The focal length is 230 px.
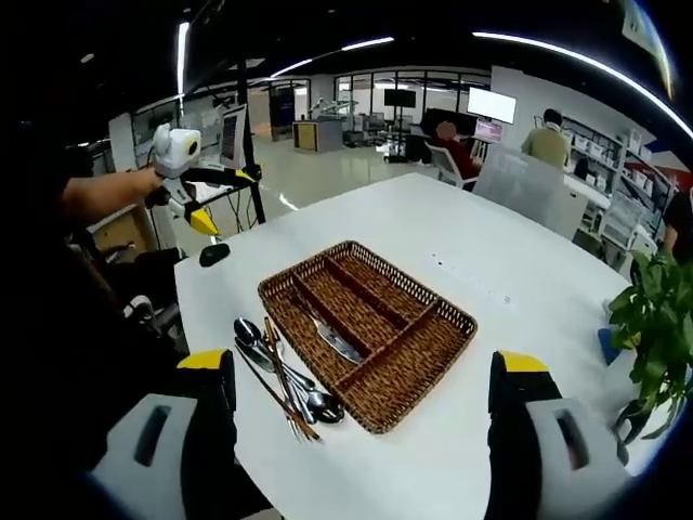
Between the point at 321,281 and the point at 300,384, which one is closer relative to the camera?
the point at 300,384

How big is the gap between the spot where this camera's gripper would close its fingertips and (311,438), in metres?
0.253

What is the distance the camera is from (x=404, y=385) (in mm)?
312

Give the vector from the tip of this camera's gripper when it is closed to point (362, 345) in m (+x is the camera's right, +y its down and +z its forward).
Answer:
(-0.008, 0.089, 0.211)

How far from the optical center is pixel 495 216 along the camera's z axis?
0.801 metres

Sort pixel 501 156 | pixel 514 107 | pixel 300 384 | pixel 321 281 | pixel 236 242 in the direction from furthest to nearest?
pixel 514 107
pixel 501 156
pixel 236 242
pixel 321 281
pixel 300 384

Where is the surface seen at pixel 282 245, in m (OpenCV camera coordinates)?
(-0.219, -0.021, 0.617)

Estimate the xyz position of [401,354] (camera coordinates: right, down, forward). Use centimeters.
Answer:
(6.9, 17.3, 35.8)

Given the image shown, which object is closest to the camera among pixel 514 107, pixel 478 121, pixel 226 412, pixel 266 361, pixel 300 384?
pixel 226 412

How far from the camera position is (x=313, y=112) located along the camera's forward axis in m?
5.012

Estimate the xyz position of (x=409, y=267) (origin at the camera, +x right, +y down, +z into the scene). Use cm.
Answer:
(12.1, 3.5, 55.1)

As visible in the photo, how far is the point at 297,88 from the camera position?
17.655 feet

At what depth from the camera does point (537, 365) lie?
7.0 centimetres

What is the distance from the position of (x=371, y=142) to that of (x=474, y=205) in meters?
5.121

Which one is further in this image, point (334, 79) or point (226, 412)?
point (334, 79)

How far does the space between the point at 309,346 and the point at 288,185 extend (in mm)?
3227

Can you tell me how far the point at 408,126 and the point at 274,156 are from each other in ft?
10.842

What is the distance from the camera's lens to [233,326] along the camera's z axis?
1.293 feet

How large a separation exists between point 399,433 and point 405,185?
95.6 cm

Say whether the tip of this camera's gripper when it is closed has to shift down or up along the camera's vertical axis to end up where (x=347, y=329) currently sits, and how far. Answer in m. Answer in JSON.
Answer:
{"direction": "down", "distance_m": 0.071}

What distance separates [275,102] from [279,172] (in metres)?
3.487

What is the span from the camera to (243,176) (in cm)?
36.7

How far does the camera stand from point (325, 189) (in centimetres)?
306.0

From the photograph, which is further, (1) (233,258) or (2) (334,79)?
(2) (334,79)

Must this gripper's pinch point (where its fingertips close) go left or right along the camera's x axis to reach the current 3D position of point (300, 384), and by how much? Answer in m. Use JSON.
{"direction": "left", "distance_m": 0.105}

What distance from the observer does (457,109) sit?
15.177ft

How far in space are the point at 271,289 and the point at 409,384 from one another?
323mm
